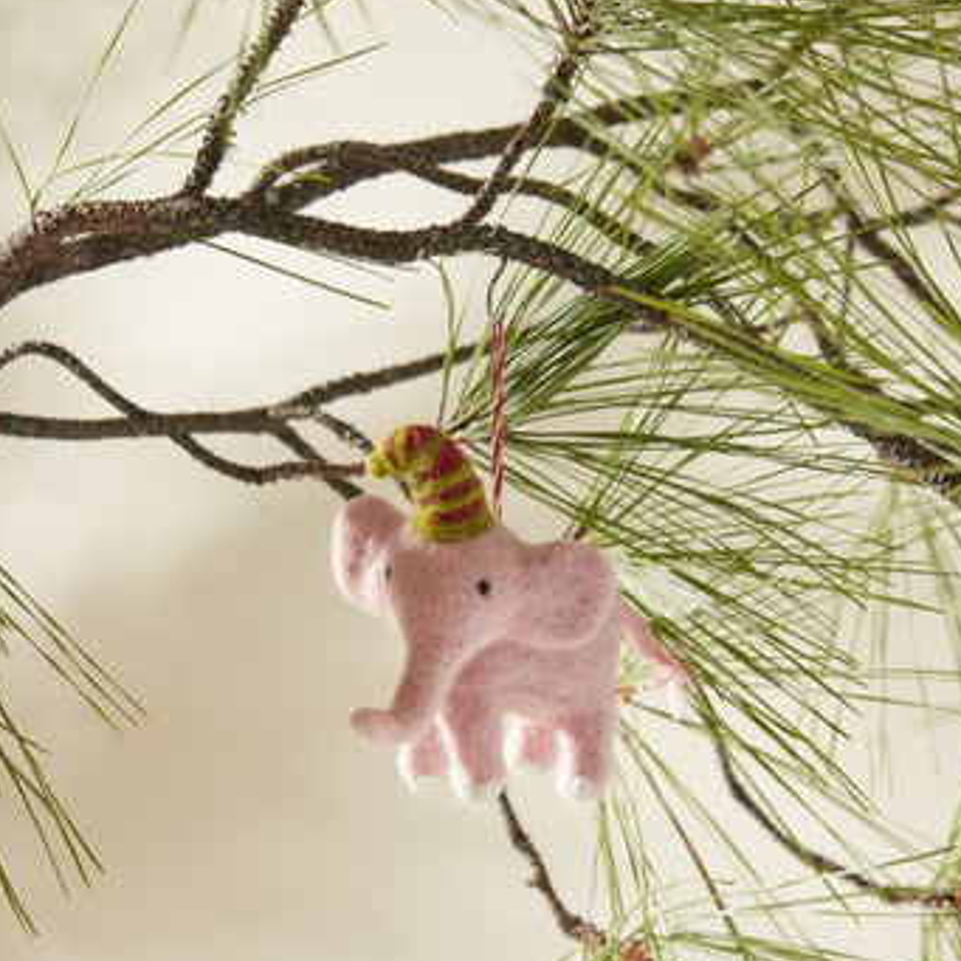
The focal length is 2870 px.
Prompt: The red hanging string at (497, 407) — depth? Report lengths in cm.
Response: About 74 cm from the camera.

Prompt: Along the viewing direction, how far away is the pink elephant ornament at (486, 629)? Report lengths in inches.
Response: About 29 in from the camera.

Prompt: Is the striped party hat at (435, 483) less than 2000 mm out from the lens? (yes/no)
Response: yes

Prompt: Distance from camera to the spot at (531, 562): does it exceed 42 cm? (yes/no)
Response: yes

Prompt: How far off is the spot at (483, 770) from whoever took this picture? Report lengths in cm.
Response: Maybe 75 cm.

